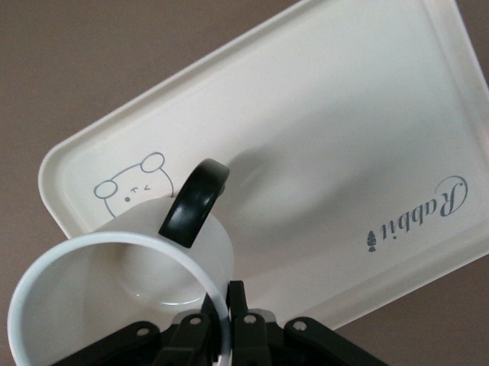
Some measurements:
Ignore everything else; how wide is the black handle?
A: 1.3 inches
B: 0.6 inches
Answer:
B
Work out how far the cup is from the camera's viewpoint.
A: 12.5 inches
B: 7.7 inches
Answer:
B
